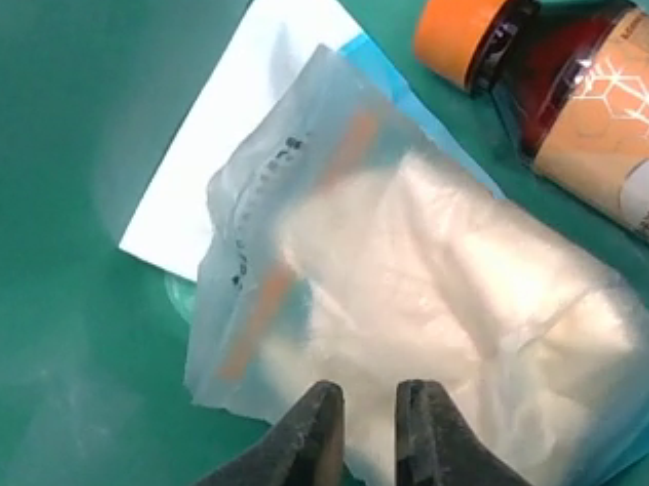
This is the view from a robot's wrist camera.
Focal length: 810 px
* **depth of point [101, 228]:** 228 mm
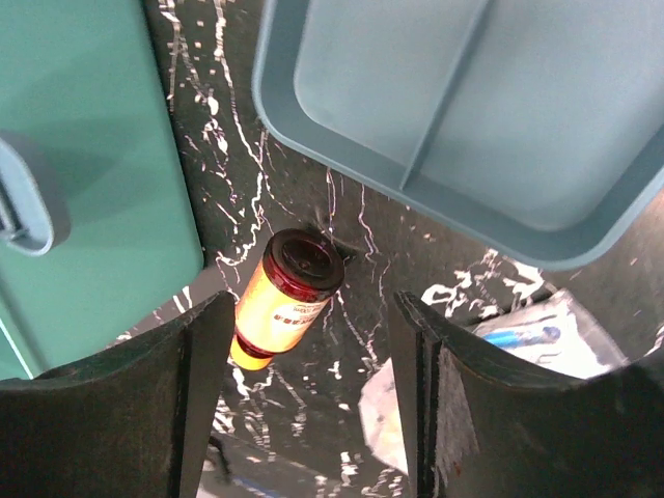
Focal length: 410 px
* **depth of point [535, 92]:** 155 mm
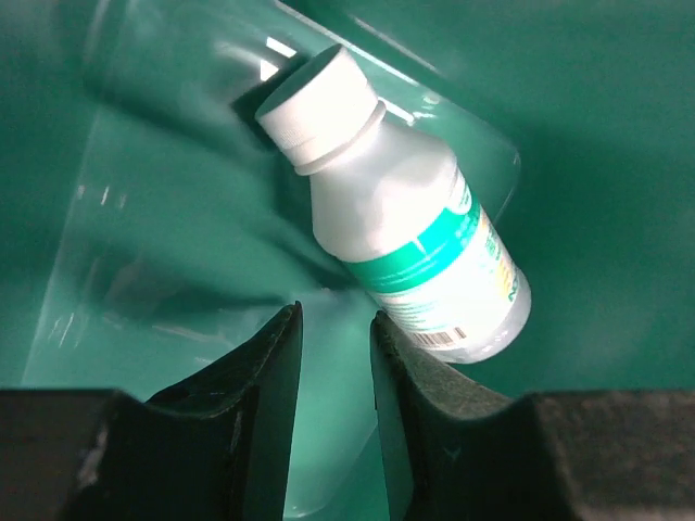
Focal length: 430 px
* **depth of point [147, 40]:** 115 mm
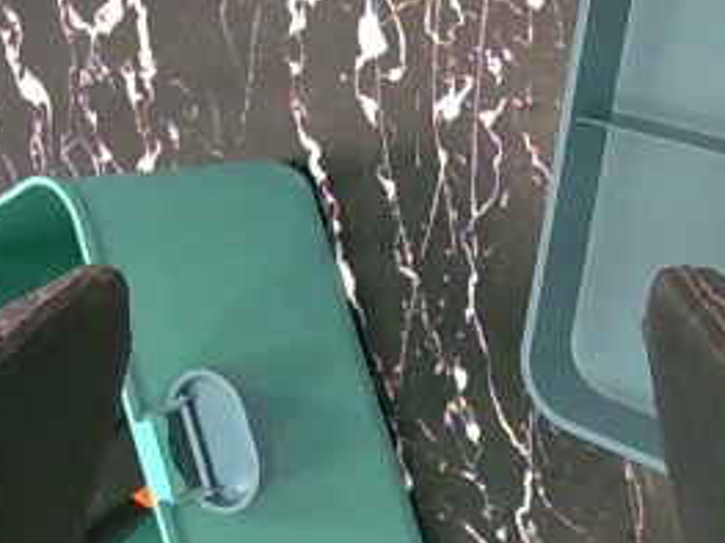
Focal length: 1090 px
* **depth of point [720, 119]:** 349 mm
